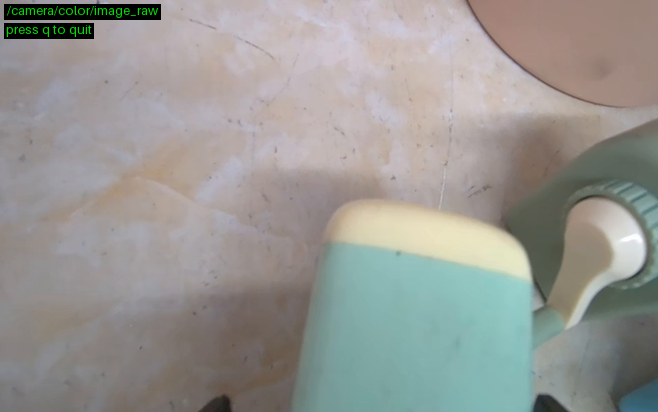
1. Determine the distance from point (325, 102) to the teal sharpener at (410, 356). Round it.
6 in
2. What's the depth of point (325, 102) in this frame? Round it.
7 in
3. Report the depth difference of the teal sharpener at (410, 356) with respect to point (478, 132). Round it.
-5 in
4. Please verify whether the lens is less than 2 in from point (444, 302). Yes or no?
no
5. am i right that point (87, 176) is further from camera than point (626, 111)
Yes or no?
no
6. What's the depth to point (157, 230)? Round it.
6 in
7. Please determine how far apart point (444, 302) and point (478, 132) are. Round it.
6 in
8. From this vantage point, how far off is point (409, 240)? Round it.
3 in
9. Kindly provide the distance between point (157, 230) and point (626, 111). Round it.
11 in
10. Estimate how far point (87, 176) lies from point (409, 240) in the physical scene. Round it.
6 in
